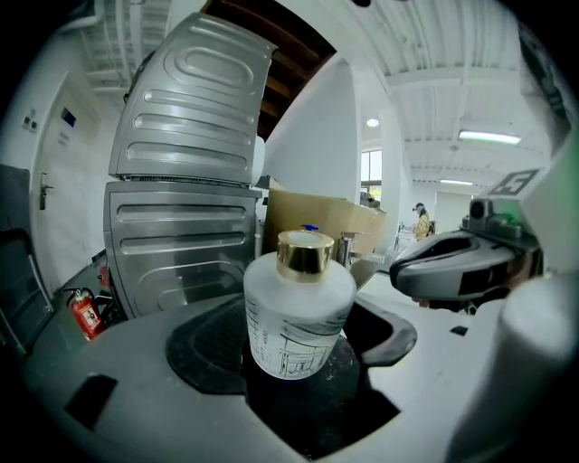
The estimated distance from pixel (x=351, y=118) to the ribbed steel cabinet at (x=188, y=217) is 1.304 m.
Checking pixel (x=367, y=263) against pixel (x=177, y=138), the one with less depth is pixel (x=177, y=138).
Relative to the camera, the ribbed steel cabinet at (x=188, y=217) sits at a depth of 0.352 m.
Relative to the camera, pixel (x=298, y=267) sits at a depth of 0.072 m.
